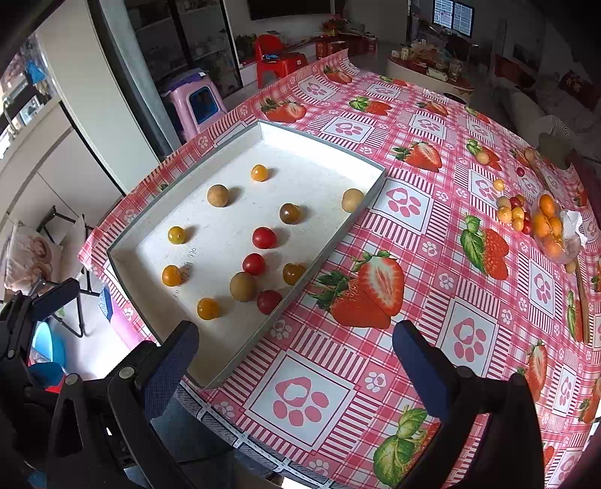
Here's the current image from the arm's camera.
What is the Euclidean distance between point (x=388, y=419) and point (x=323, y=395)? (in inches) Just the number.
2.5
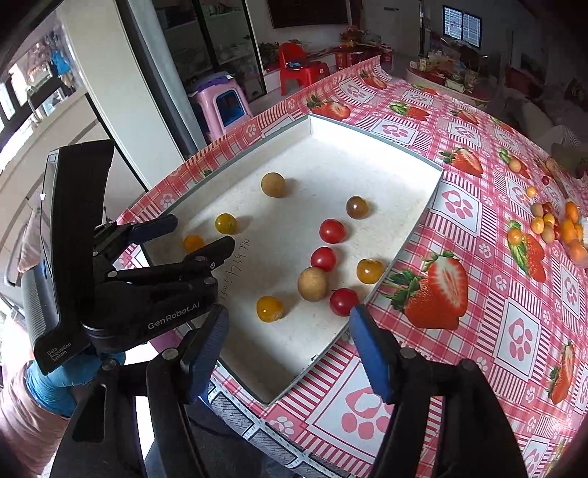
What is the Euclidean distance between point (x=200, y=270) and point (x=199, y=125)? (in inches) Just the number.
53.7
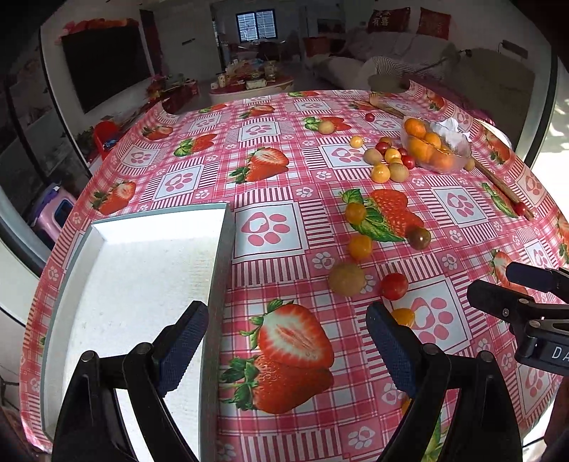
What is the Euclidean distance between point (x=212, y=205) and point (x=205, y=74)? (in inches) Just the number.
195.7
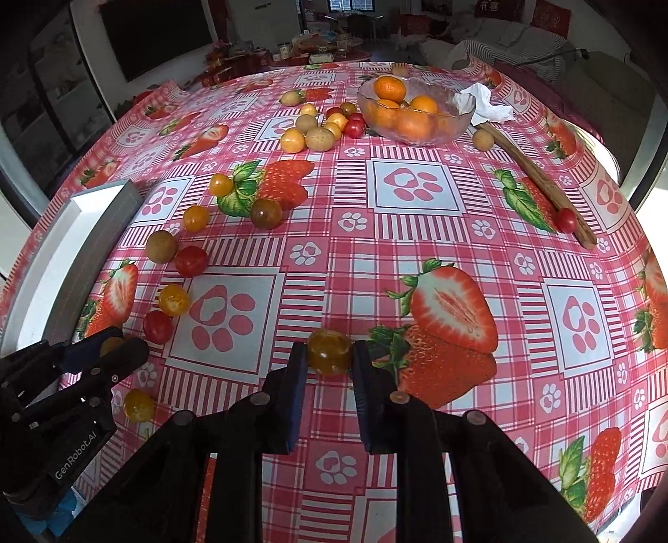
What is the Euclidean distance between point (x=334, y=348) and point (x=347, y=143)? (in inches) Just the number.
8.0
